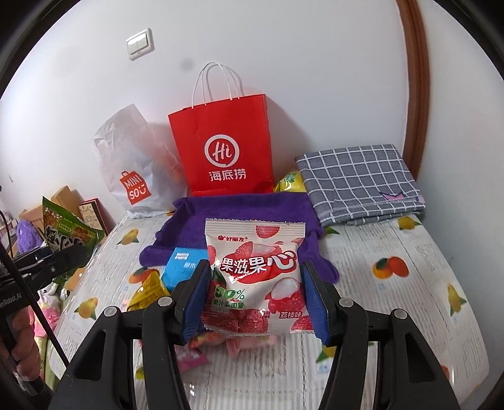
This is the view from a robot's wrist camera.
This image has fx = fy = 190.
Measured side to side, is the glossy pink-and-white lychee candy pouch @ 256,295 larger than 0.062 metres? Answer: nope
Which is the more distant of the stiff red paper bag @ 221,138 and the glossy pink-and-white lychee candy pouch @ 256,295? Answer: The stiff red paper bag, I'd say.
What is the distance between the grey checked cloth @ 356,185 and the blue box @ 184,259, measured point to point? Answer: Best guess: 0.430 metres.
